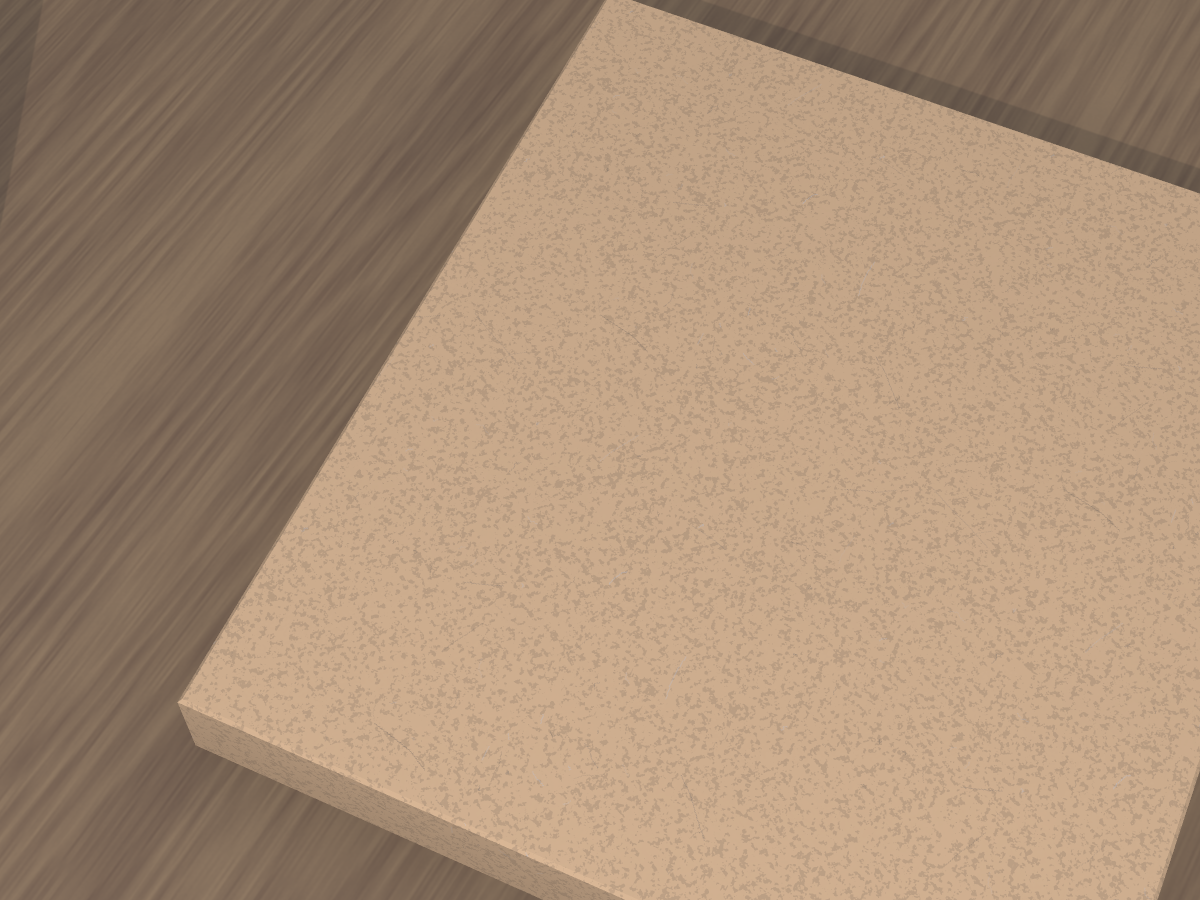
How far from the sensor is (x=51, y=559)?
0.453 meters

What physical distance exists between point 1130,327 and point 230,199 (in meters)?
0.214

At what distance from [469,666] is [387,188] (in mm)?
143

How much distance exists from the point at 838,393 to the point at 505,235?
0.084m

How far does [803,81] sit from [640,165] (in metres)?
0.046

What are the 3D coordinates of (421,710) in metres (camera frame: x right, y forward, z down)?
(-0.035, 0.409, 0.051)

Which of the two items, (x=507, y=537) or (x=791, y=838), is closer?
(x=791, y=838)

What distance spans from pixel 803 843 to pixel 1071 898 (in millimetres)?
51

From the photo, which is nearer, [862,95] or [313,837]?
[313,837]

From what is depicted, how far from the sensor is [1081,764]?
15.89 inches

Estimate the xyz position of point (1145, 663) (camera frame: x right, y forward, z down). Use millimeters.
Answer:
(109, 415, 43)

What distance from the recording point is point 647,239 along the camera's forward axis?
468 millimetres

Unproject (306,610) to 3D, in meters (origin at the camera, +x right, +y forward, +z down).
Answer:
(-0.059, 0.420, 0.032)

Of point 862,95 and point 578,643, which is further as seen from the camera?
point 862,95

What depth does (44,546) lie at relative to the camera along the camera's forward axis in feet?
1.490

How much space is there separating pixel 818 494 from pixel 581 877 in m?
0.096

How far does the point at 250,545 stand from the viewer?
45.4cm

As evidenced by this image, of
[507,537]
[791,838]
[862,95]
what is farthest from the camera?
[862,95]

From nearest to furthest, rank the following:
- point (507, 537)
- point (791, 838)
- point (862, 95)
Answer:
point (791, 838) < point (507, 537) < point (862, 95)

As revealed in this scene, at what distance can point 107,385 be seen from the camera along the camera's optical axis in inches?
18.73

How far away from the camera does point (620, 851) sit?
394mm

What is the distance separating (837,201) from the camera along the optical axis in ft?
1.555

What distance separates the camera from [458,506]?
43.3 centimetres
